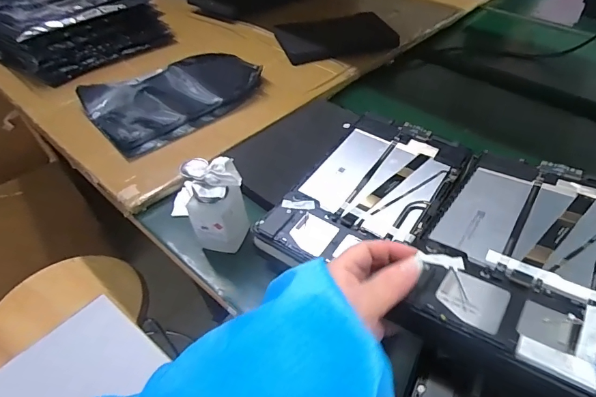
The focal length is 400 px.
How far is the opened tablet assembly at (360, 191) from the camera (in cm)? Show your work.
Edges: (412, 126), (290, 266)
True size ≈ 20.9 cm
Size in the image = √((412 − 290)² + (266 − 126)²) = 186 px
Depth = focal length × true size / size in the image = 400 × 20.9 / 186 = 44.9 cm
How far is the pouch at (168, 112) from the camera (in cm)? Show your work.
Edges: (91, 122), (262, 77)
True size ≈ 32.6 cm
Size in the image = √((262 − 91)² + (122 − 77)²) = 177 px
Depth = focal length × true size / size in the image = 400 × 32.6 / 177 = 73.7 cm
